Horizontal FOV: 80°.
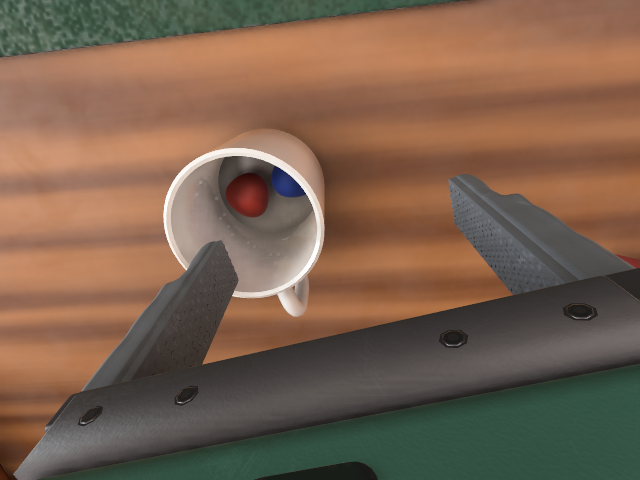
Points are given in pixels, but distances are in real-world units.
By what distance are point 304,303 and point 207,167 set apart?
0.111 meters

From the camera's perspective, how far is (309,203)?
300 mm

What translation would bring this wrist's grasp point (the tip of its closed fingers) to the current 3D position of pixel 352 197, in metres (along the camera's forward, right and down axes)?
(0.117, 0.018, -0.030)

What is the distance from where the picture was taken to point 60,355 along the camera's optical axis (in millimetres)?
377

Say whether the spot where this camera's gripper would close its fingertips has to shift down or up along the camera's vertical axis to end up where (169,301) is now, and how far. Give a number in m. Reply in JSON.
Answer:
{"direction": "down", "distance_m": 0.026}

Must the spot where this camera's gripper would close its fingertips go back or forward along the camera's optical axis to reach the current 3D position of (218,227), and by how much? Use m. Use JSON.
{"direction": "forward", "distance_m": 0.091}

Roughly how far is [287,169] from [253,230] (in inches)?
4.74

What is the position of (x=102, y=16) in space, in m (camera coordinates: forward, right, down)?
(0.252, -0.144, -0.148)

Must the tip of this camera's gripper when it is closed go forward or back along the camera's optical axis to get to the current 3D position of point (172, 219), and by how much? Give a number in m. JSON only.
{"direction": "forward", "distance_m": 0.029}

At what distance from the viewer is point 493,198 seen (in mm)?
137

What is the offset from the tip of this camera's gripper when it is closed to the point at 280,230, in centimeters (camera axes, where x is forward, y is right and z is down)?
(12.4, -4.0, -0.4)

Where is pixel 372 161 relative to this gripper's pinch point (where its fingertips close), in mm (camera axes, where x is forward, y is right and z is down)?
(105, 32, -56)

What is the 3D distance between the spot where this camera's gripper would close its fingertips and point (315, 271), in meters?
0.149

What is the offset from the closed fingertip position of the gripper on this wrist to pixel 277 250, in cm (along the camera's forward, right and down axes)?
(9.3, -3.9, 1.1)

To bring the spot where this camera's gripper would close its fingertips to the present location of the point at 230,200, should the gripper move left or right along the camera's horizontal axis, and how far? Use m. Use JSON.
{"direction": "left", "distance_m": 0.072}

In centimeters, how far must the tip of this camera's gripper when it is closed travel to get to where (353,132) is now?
12.5

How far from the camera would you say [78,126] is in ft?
0.943

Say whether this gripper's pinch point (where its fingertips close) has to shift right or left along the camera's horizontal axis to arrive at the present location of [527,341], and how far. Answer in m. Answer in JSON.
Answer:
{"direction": "right", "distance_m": 0.025}

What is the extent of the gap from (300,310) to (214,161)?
115mm

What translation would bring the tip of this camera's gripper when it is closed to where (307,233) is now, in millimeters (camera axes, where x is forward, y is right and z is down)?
(84, -17, -1)
